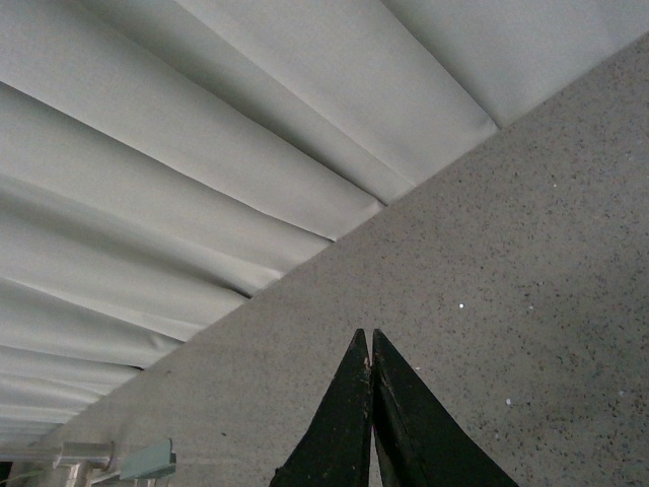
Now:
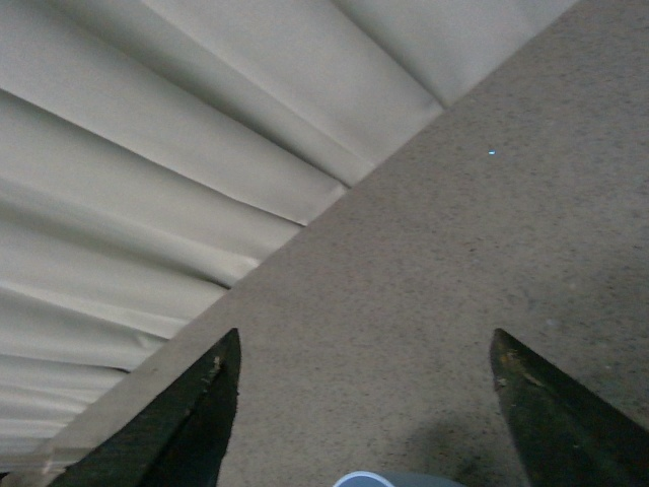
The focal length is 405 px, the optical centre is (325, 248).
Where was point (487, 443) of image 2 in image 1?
out of view
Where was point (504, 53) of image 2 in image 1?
[575, 71]
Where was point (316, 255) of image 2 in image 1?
[345, 275]
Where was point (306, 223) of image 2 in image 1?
[336, 239]
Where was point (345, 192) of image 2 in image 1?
[380, 210]
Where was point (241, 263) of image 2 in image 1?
[263, 273]
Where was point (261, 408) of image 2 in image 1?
[276, 433]
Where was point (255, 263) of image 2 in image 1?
[277, 275]
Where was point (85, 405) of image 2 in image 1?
[98, 397]
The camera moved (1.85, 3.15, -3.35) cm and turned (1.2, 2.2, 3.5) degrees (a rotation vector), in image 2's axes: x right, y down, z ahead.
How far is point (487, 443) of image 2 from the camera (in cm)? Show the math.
Same point in image 1: out of view, so can't triangulate
Depth: about 28.6 cm
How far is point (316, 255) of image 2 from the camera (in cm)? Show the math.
Same point in image 1: (345, 275)
Lens distortion: small
With the camera's turn undone = (345, 275) rotated by (-1.2, -2.2, -3.5) degrees = (331, 283)
Shift in y = 283 - 255 = 28 px
Pixels from centre = 283 - 248 = 35 px
Depth = (focal length * move down - pixels from centre * move ahead) / shift = (405 * 3.15 - 35 * (-3.35)) / 28 = (1275.75 - (-117.25)) / 28 = 1393 / 28 = 49.8 cm
